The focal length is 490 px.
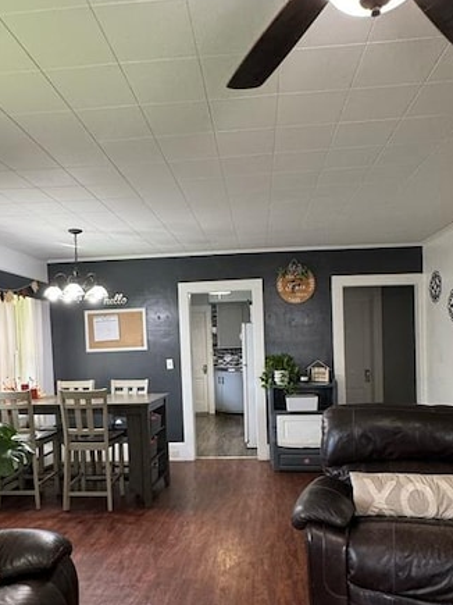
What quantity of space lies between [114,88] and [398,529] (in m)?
2.37

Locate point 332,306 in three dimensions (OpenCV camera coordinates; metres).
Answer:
(1.28, 0.09, 6.01)

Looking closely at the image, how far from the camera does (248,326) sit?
633 centimetres

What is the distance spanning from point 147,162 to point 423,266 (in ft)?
13.3

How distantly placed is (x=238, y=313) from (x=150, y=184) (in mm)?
6122

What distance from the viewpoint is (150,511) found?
4.09 metres

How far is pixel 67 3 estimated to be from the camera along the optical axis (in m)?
1.71

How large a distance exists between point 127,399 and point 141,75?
290 centimetres

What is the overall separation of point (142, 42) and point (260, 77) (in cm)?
55

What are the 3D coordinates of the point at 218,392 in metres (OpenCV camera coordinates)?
(-0.16, 1.79, 9.38)

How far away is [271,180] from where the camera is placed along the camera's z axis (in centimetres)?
356

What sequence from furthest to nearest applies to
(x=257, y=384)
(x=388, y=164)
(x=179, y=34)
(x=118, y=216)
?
(x=257, y=384) > (x=118, y=216) > (x=388, y=164) > (x=179, y=34)

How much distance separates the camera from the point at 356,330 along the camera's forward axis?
23.3 ft

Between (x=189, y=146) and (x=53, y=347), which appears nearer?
(x=189, y=146)

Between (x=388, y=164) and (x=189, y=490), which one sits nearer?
(x=388, y=164)

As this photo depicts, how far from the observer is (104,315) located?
622cm

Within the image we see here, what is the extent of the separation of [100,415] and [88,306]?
89.6 inches

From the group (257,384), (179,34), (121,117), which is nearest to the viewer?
(179,34)

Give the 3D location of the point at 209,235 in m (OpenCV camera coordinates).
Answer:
(-0.19, -0.66, 5.21)

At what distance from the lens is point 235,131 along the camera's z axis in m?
2.74

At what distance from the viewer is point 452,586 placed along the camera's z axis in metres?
2.04

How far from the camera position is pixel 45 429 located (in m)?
4.86

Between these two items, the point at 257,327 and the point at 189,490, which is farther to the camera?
the point at 257,327
